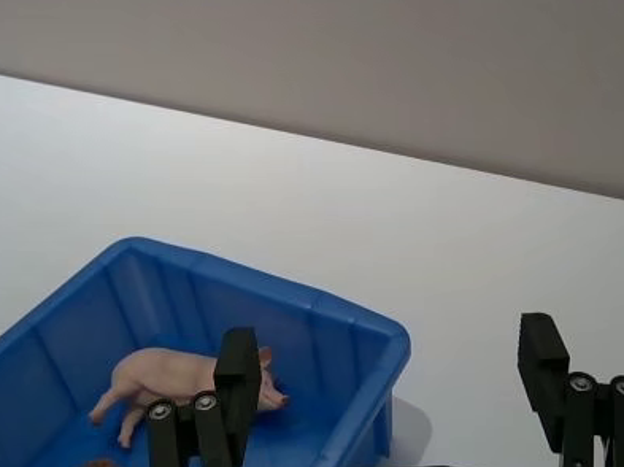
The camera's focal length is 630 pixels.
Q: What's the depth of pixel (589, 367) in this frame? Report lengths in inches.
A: About 13.5 inches from the camera.
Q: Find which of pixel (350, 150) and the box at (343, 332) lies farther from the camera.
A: Pixel (350, 150) lies farther out.
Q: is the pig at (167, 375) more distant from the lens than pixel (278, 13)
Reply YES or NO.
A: NO.
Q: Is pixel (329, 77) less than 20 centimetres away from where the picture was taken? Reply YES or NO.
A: NO.
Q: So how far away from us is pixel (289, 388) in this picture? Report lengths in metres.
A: It's 0.350 metres away.
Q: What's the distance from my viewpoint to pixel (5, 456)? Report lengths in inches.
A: The camera is 12.7 inches from pixel (5, 456).
